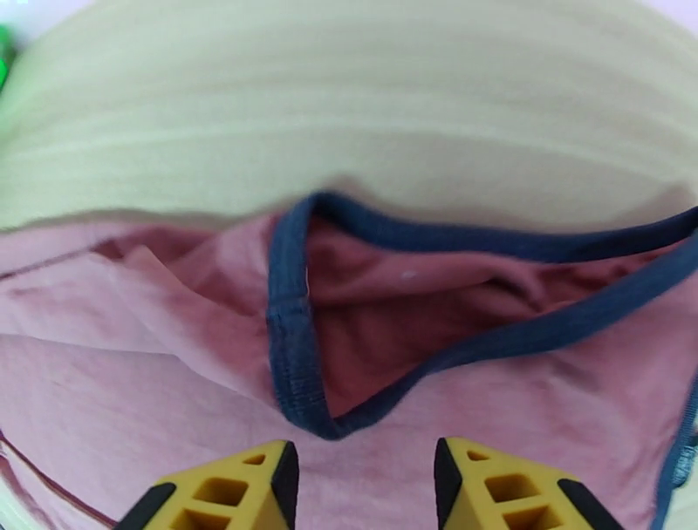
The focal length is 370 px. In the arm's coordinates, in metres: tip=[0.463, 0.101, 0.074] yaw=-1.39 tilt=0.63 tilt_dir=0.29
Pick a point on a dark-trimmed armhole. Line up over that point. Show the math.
Dark-trimmed armhole: at (292, 349)
Spot straight below the gripper: (378, 411)
Offset right in the image: about -0.035 m
Offset up in the image: about 0.028 m
Image right, in the arm's axes = (cos(yaw), sin(yaw)) = (cos(-1.39), sin(-1.39)) = (0.180, -0.984)
Image up, in the arm's axes = (-sin(yaw), cos(yaw)) = (0.984, 0.180)
Move = offset right * image right + offset up * image up = -0.035 * (0.180, -0.984) + 0.028 * (0.984, 0.180) = (0.021, 0.039) m
New position = tip + move = (0.463, 0.101) + (0.021, 0.039) = (0.484, 0.140) m
Length of the move = sqrt(0.021^2 + 0.039^2) = 0.044 m
Lined up before moving (within 0.02 m)? 0.044 >= 0.02, so no
